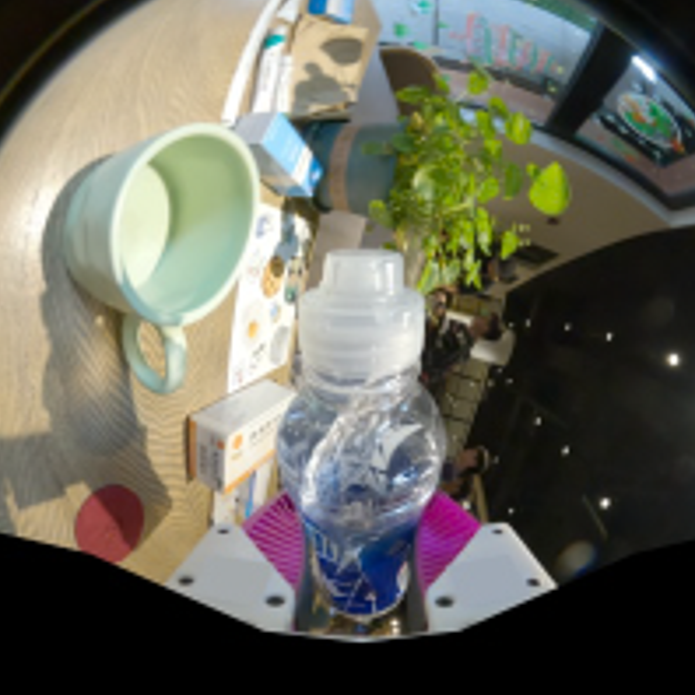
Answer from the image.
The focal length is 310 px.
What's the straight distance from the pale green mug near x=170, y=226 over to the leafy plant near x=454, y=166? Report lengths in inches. approx. 10.6 inches
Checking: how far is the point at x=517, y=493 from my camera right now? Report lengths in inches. approx. 137.2 inches
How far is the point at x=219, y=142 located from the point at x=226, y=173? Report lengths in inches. approx. 1.2 inches
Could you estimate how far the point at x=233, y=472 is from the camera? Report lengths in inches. approx. 10.9 inches
